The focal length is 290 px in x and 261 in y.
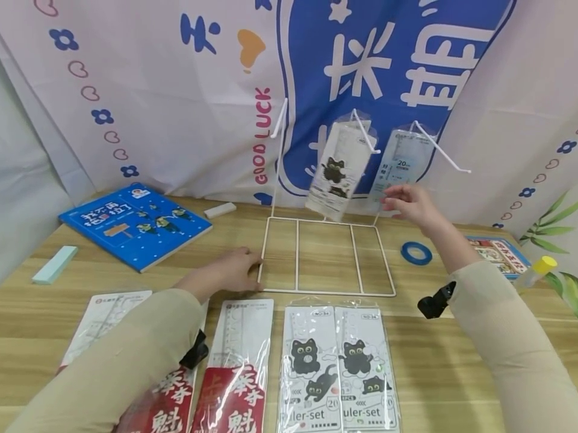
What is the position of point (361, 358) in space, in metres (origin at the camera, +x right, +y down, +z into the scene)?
(0.107, 0.234, 0.416)

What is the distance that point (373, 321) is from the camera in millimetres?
471

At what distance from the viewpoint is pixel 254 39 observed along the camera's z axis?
43.4cm

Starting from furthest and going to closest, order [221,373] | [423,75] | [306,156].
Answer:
[306,156], [423,75], [221,373]

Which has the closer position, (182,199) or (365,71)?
(365,71)

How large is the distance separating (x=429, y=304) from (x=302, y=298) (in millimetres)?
213

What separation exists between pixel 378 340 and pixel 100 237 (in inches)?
20.45

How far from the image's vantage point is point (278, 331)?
17.85 inches

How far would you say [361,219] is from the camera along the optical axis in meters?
0.690

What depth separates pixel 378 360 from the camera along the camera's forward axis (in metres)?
0.411

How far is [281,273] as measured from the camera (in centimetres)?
54.0

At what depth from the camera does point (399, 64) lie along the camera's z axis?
1.510ft

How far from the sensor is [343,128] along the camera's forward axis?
1.531 ft

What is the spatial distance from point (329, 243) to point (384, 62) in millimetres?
388

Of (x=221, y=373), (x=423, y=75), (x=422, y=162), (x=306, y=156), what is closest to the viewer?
(x=221, y=373)

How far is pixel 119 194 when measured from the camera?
662 millimetres

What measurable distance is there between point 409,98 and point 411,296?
1.310 feet

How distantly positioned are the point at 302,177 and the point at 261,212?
4.98 inches

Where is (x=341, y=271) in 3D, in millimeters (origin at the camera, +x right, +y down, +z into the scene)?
(103, 119, 553)

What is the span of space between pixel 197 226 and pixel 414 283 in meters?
0.447

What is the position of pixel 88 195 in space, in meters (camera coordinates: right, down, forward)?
(-0.417, -0.049, 0.683)

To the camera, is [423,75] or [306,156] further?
[306,156]
